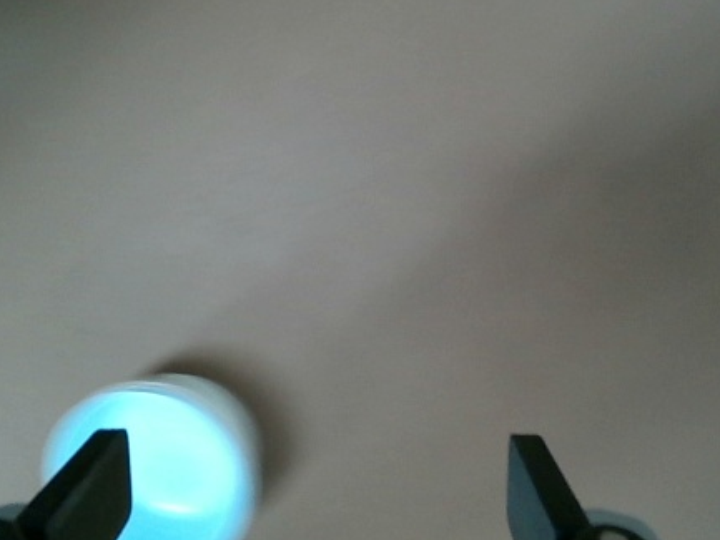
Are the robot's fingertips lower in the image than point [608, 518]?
no
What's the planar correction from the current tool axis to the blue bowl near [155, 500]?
12.4 centimeters left, 15.5 centimeters down
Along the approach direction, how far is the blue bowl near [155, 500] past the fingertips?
23.4 centimeters
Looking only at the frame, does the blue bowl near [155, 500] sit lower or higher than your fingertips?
lower
